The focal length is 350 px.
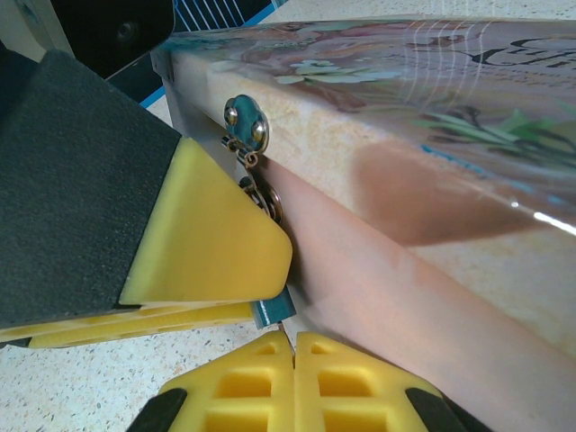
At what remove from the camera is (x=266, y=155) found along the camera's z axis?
84 millimetres

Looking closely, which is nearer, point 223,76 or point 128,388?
point 223,76

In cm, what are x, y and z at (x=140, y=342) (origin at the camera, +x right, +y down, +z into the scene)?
(-10.6, 8.8, 25.0)

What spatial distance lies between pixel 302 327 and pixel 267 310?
0.03 meters

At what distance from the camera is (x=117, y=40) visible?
12.0 cm

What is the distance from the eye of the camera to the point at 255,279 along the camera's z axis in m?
0.08

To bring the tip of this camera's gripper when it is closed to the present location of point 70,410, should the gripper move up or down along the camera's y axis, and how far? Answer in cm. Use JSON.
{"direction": "down", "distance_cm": 9.4}

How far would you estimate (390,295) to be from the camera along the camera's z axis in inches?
2.69

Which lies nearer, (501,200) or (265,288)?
(501,200)

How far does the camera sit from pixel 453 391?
0.06m

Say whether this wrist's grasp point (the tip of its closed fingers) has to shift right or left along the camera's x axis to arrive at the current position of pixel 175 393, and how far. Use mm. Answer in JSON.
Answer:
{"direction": "left", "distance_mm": 22}

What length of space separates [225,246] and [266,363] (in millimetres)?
26

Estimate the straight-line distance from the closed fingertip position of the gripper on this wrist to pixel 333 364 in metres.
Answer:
0.02

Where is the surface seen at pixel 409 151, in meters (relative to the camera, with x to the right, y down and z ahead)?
(0.018, -0.010, 0.052)

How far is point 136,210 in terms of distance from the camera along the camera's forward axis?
0.07m

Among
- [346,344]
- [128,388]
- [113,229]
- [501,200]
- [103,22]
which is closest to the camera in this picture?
[501,200]

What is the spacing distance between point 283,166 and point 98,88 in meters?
0.04

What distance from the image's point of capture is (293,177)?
0.274 ft

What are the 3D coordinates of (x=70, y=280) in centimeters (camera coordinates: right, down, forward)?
(-3.8, 1.1, 6.0)

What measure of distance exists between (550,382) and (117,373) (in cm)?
25.9

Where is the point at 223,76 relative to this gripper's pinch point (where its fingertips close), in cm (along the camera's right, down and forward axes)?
(-2.0, -7.4, 0.4)

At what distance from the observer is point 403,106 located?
6.6cm

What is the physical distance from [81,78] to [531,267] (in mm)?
81

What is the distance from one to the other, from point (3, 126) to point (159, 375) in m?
0.20

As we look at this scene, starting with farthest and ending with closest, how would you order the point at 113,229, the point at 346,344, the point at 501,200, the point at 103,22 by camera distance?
the point at 103,22 → the point at 346,344 → the point at 113,229 → the point at 501,200

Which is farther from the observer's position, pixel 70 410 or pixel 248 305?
pixel 70 410

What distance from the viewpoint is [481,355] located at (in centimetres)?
5.4
